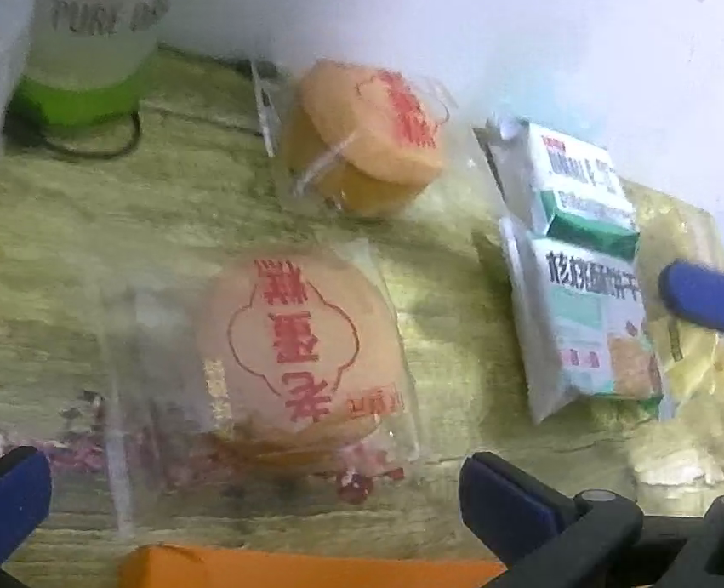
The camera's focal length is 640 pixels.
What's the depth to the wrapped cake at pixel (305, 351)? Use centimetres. 19.4 cm
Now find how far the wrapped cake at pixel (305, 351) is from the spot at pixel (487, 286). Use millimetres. 133 mm
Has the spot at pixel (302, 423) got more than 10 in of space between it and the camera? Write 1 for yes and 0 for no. 0
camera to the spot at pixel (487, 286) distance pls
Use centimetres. 30.1 cm
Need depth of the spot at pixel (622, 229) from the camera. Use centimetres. 33.0 cm
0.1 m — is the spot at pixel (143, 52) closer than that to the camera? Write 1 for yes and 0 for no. 0
